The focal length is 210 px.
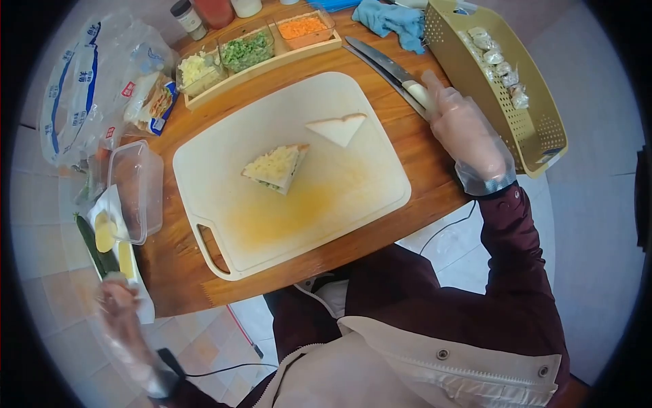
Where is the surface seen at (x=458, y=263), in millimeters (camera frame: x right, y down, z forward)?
(749, 381, 1030)

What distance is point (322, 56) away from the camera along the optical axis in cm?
29.8

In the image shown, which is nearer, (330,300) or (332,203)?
(332,203)

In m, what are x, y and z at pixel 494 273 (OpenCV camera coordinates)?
(0.263, 0.120, 0.245)

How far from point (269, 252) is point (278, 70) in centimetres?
28.8

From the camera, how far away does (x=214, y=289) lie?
28.3 centimetres

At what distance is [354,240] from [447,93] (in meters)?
0.25

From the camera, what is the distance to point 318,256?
0.952 ft

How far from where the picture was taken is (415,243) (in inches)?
33.07

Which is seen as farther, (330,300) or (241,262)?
(330,300)

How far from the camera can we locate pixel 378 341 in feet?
0.49

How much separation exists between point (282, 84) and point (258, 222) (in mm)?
225

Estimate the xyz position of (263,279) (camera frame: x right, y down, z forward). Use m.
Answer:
(-0.102, 0.121, 0.288)

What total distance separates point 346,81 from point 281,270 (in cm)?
30.4

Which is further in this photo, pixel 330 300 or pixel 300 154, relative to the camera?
pixel 330 300

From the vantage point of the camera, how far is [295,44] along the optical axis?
262mm

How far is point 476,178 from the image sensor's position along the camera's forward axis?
22.1 centimetres

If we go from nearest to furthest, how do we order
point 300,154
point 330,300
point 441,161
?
1. point 300,154
2. point 441,161
3. point 330,300

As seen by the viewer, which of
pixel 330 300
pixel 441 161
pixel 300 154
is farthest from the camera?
pixel 330 300

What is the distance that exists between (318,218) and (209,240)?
176 millimetres

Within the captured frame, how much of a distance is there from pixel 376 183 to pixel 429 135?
0.12 m

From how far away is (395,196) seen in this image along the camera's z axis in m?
0.29

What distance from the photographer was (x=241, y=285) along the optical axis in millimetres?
286
